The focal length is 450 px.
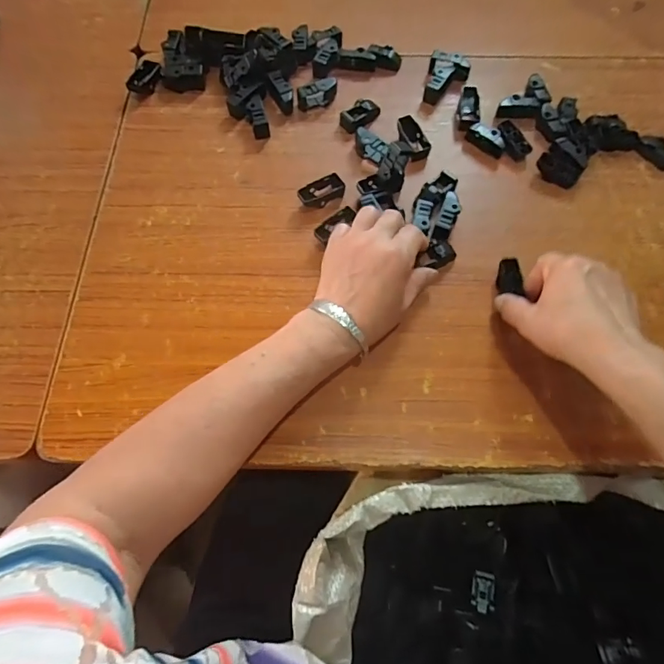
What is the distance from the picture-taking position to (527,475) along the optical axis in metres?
0.402

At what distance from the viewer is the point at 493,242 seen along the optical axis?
1.551ft

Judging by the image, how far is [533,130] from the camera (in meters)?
0.532

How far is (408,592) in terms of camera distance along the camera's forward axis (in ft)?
1.271

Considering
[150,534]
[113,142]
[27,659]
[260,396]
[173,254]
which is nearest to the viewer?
[27,659]

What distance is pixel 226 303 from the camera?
1.445ft

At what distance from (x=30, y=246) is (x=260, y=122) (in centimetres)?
27.4

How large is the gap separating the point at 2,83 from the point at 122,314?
1.196 feet

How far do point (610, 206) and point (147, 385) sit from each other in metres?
0.501

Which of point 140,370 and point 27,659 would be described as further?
point 140,370

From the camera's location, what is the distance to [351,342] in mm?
370

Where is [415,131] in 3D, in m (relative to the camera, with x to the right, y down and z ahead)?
(0.093, -0.225, 0.510)

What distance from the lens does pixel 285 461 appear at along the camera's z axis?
1.249 feet

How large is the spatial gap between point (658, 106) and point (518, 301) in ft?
1.196

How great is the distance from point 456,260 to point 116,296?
13.29 inches

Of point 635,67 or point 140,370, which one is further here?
point 635,67

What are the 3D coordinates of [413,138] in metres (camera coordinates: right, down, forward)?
(0.091, -0.217, 0.509)

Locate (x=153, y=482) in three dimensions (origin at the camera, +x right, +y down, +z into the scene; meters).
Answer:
(-0.110, 0.092, 0.280)

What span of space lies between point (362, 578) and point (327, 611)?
2.01 inches

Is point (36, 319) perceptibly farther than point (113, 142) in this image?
No

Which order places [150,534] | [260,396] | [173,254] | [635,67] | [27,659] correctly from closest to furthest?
[27,659], [150,534], [260,396], [173,254], [635,67]

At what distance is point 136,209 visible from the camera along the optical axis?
0.480 metres

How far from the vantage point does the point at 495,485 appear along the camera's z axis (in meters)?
0.387
